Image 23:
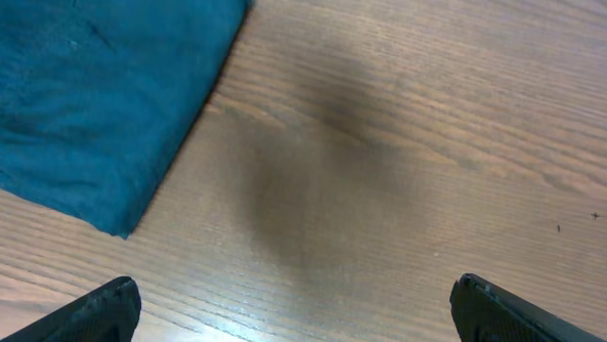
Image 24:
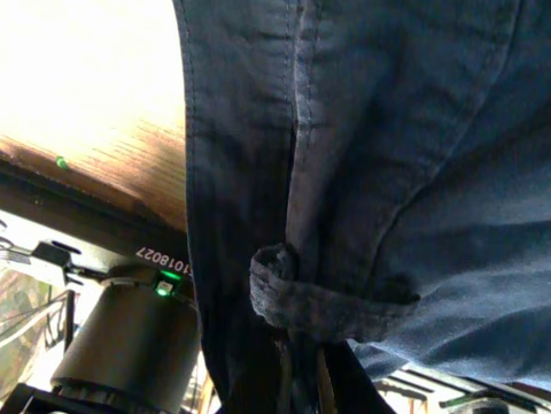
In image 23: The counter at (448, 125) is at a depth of 31cm.
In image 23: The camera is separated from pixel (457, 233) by 29cm.
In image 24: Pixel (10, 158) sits 21cm from the camera.
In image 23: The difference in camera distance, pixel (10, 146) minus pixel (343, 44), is -10cm.
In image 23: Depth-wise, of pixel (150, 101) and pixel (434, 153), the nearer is pixel (150, 101).
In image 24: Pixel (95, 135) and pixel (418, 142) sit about 14cm from each other.
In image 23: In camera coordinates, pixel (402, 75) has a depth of 33cm.
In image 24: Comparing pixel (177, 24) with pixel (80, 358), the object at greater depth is pixel (80, 358).
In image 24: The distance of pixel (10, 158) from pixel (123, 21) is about 12cm.
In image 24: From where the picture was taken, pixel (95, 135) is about 18cm away.
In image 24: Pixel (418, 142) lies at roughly 12cm from the camera.
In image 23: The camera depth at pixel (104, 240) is 26cm.
